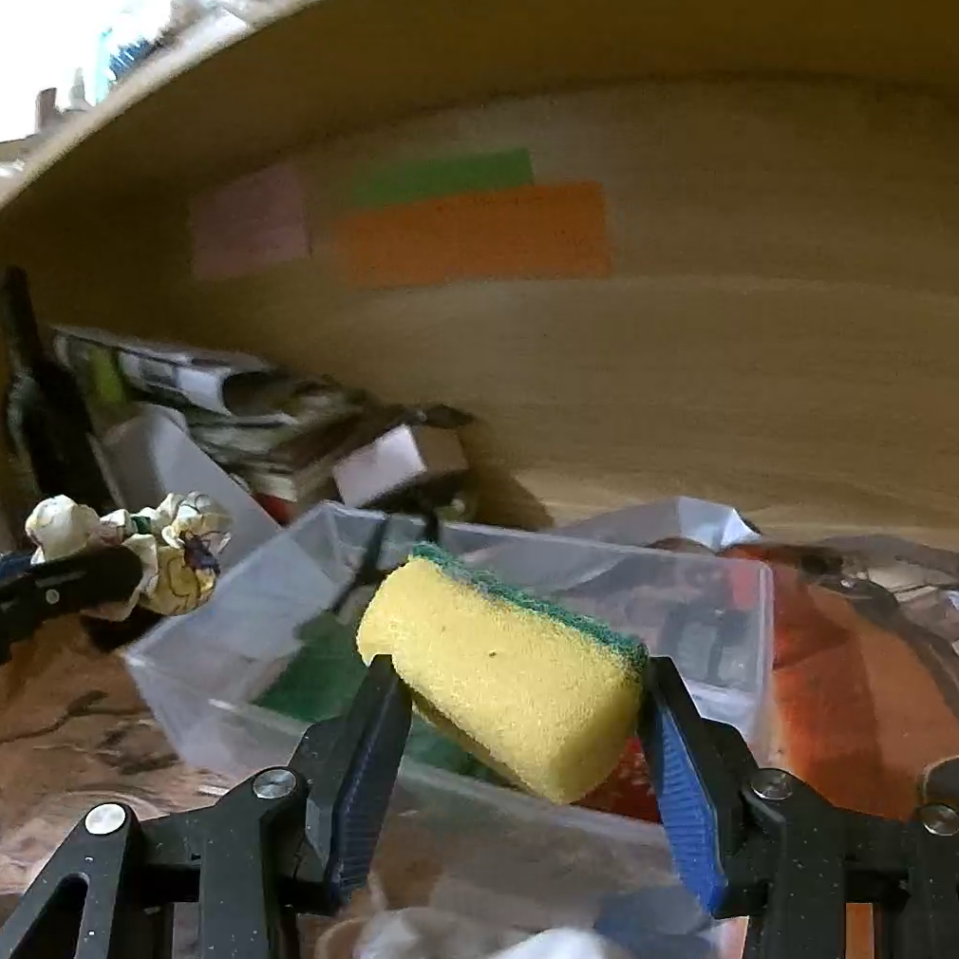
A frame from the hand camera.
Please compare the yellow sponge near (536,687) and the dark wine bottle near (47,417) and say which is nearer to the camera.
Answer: The yellow sponge
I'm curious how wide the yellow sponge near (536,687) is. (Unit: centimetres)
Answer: 3.3 cm
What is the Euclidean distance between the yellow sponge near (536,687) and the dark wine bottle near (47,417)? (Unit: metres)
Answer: 0.390 m
